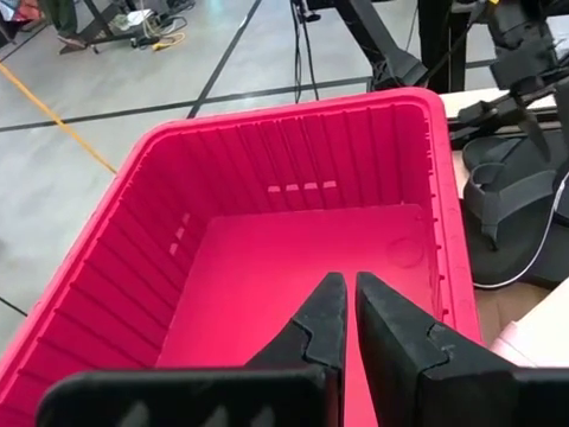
[request] For this image, determine the depth of the spot at (x=211, y=279). In metres, please. Number only.
[reply] 0.63
[request] For this image, determine the depth of the spot at (x=64, y=40). In metres, please. Number only.
[reply] 4.47
[request] For this image, determine the depth of the spot at (x=65, y=217). In metres, please. Number only.
[reply] 2.33
